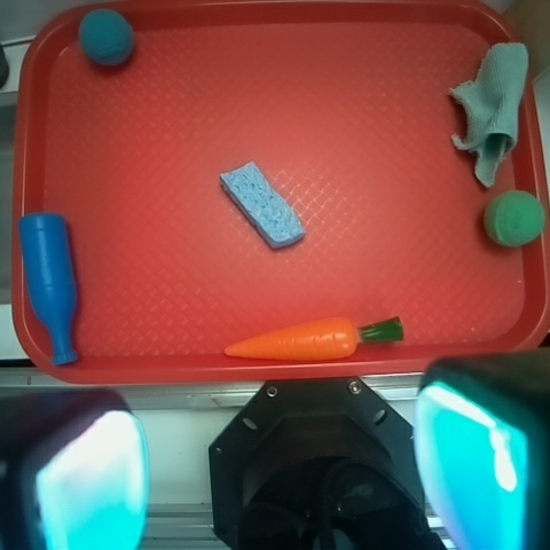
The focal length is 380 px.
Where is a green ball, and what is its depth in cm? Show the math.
Position in the image: (512, 218)
Endpoints: (484, 218), (544, 218)
Span in pixels = 544 − 484 = 60 px
Actual span ≈ 4.2 cm
Distance from the camera = focal length × actual span ÷ span in pixels = 380 × 4.2 ÷ 60 = 26.6 cm
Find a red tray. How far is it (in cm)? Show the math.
Position in the image: (279, 68)
Endpoints: (14, 191), (548, 191)
Span in pixels = 548 − 14 = 534 px
Actual span ≈ 40.5 cm
Distance from the camera = focal length × actual span ÷ span in pixels = 380 × 40.5 ÷ 534 = 28.8 cm
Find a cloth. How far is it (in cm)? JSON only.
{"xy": [494, 104], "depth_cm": 27.0}
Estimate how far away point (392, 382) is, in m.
0.28
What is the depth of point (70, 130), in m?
0.29
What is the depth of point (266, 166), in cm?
29.3
